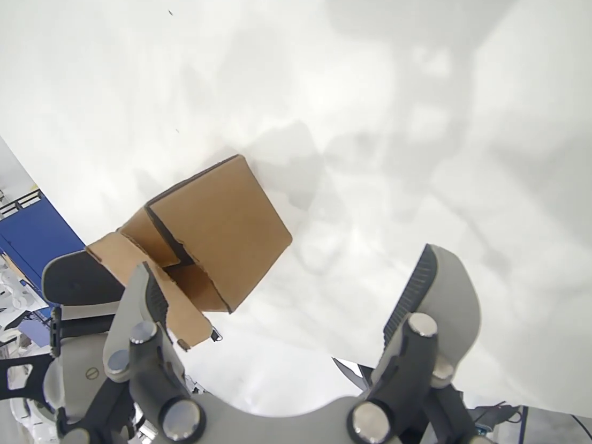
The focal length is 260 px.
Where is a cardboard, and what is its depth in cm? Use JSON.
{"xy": [209, 236], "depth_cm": 15.0}
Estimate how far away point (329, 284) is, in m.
0.216
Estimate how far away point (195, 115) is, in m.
0.183
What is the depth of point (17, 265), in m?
0.945
